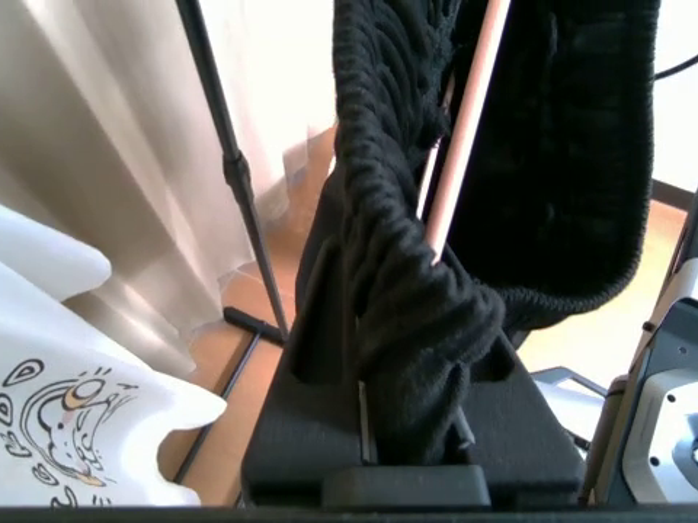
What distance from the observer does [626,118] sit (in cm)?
19.0

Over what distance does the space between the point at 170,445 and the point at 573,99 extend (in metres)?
1.248

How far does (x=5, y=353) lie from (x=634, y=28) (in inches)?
19.56

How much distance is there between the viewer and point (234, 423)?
123.8 cm

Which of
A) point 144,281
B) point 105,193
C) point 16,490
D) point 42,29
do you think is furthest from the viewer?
point 144,281

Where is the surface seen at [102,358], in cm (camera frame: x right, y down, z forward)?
(-28.3, 11.1, 54.5)

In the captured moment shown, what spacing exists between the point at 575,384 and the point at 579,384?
0.075 ft

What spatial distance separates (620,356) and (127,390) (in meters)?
1.321

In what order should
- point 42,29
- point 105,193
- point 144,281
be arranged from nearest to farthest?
point 42,29 < point 105,193 < point 144,281

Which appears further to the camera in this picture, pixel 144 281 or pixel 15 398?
pixel 144 281

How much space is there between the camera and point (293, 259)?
146.7 centimetres

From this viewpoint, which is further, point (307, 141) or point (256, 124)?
point (307, 141)

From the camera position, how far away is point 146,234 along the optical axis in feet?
2.836

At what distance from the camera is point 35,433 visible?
478mm

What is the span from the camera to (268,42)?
3.306 feet

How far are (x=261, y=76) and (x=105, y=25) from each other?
47.5 cm

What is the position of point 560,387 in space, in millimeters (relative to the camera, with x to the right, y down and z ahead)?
(510, 304, 1147)

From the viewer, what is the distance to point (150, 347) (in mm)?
1000

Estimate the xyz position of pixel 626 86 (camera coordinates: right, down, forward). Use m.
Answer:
(0.108, -0.069, 0.186)

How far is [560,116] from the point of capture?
202 mm

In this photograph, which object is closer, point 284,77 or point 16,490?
point 16,490

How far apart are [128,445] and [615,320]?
4.422ft

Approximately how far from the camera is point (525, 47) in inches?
7.61
